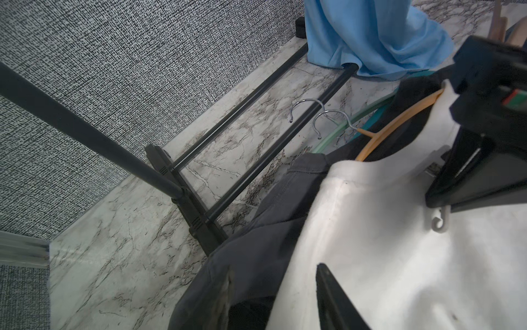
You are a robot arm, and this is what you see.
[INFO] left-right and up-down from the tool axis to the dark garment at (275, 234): right 1 centimetre and down 4 centimetres
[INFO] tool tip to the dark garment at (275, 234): 7 centimetres
